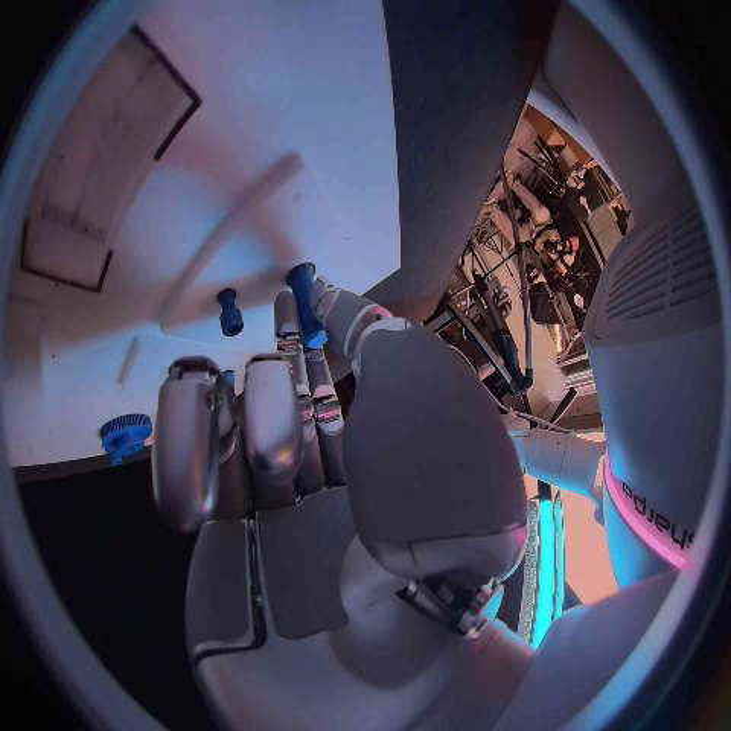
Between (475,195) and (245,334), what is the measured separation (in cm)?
25.3

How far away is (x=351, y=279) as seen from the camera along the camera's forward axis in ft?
0.62

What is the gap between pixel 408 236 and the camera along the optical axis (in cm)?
18.5

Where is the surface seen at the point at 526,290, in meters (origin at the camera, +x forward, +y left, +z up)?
(0.490, -0.506, 0.180)

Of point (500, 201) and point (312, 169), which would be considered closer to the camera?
point (312, 169)

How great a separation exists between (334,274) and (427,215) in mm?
100

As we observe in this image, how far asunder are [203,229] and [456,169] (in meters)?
0.18

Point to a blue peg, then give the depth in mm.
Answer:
(303, 300), 128 mm

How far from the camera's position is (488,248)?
2.21 metres

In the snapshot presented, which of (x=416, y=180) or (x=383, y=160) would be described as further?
(x=416, y=180)

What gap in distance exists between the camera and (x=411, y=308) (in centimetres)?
41.8

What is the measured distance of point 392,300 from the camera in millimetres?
313

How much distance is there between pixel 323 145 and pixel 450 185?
0.13 meters

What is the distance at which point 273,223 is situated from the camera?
0.297 ft

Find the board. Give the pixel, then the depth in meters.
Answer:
[230, 169], 0.059 meters

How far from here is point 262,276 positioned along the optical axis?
11.5 cm

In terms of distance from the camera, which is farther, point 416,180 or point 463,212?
point 463,212

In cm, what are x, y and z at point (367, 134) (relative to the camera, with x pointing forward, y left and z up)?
(7.8, -0.4, 9.2)

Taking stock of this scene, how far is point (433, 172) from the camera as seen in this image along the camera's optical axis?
0.12 m
